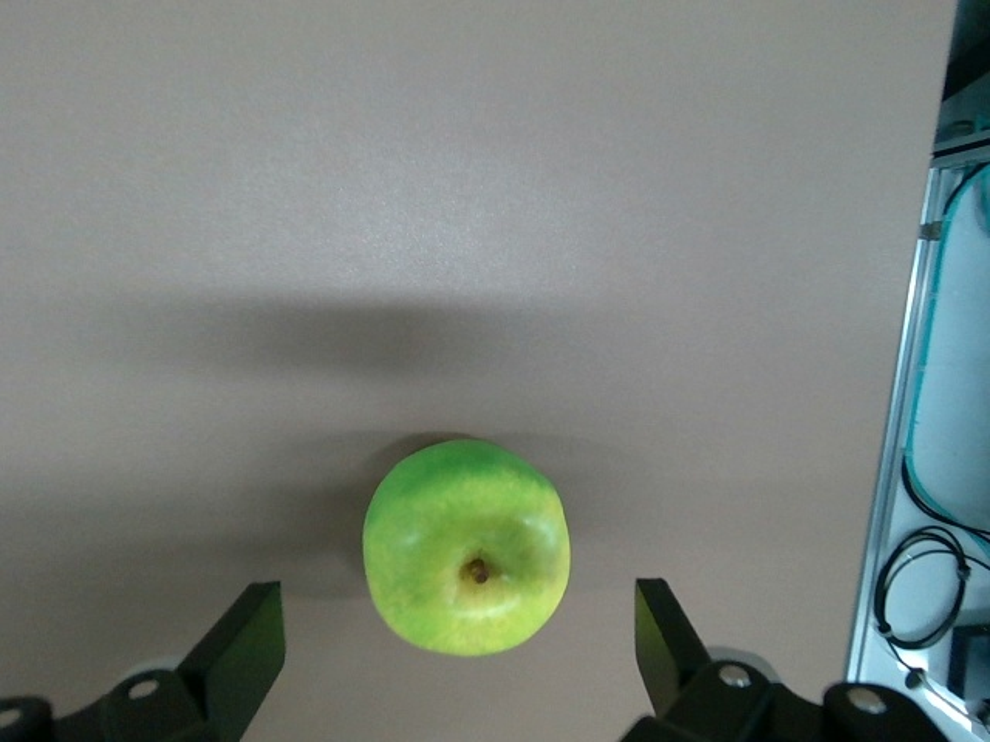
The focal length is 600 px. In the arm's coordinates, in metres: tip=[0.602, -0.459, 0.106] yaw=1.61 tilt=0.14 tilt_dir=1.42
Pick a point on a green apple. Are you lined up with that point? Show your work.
Green apple: pixel (466, 526)
Spot straight below the gripper: (447, 521)
Offset right in the image ≈ 0.007 m
Offset up in the image ≈ -0.001 m
Image right, in the arm's axes = (cos(yaw), sin(yaw)) = (cos(1.61), sin(1.61)) = (-0.039, 0.999)
Image up, in the arm's axes = (-sin(yaw), cos(yaw)) = (-0.999, -0.039)
Move = offset right · image right + offset up · image up = 0.007 · (-0.039, 0.999) + (-0.001) · (-0.999, -0.039) = (0.001, 0.007) m
Target = tip + move = (0.602, -0.459) + (0.001, 0.007) = (0.603, -0.452) m
Length of the move = √(0.001² + 0.007²) = 0.007 m
Lined up (within 0.02 m)? 0.007 < 0.02, so yes
